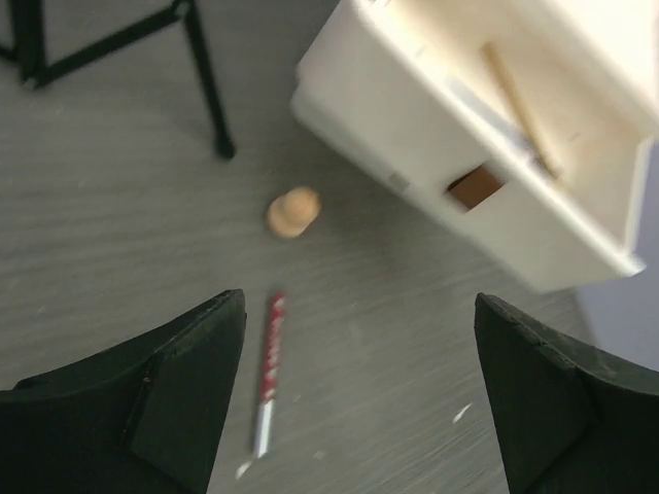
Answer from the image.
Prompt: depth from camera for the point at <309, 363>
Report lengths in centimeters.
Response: Approximately 39.5 cm

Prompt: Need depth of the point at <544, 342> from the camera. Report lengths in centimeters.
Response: Approximately 9.3 cm

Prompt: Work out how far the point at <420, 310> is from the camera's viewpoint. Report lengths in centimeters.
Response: Approximately 47.1 cm

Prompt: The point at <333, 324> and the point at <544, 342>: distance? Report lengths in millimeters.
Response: Approximately 331 mm

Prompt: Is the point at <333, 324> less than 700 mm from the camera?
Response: Yep

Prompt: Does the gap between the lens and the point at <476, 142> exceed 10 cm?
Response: Yep

